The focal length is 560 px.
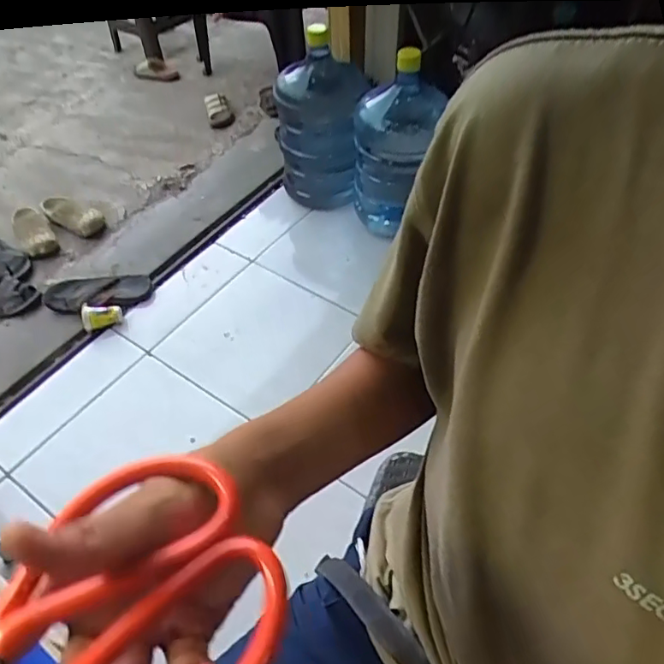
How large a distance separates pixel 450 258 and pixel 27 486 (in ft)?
4.084

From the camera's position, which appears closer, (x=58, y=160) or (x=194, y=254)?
(x=194, y=254)

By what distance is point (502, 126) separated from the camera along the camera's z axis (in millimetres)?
204

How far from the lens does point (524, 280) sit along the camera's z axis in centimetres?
21.4

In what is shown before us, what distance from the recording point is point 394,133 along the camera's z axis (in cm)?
140.6

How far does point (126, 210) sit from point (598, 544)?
1.973m

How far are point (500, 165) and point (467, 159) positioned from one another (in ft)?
0.043

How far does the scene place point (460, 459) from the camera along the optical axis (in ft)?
0.852

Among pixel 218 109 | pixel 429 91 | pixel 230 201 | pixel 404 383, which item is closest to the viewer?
pixel 404 383

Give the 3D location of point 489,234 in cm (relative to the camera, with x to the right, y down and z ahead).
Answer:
(6.4, -3.9, 22.7)

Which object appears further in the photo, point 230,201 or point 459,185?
point 230,201

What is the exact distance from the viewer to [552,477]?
22.3 centimetres

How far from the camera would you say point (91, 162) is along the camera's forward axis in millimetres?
2188

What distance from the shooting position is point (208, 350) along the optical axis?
1.448 meters

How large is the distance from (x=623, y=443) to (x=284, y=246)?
1.518m

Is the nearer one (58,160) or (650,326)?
(650,326)

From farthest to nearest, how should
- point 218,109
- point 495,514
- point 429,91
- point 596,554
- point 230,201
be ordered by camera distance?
point 218,109 > point 230,201 > point 429,91 > point 495,514 > point 596,554

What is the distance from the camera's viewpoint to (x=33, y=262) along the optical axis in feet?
5.717

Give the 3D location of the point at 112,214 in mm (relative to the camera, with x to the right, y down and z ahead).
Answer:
(-728, -390, 1867)

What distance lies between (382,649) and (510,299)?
342 millimetres

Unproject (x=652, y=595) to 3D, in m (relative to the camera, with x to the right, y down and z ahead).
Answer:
(0.120, 0.099, 0.212)

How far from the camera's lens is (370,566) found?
500 mm

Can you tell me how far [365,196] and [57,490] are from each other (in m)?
1.109
